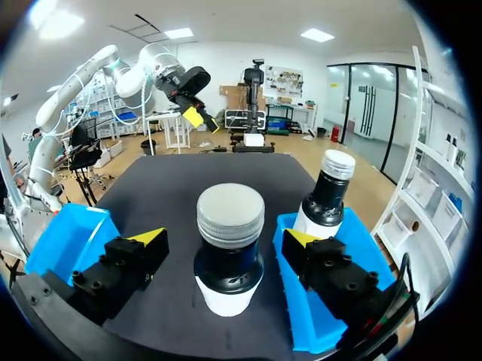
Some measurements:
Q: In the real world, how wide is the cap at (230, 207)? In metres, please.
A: 0.036
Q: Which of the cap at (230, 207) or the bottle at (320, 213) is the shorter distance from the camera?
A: cap
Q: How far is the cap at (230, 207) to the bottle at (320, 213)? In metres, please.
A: 0.133
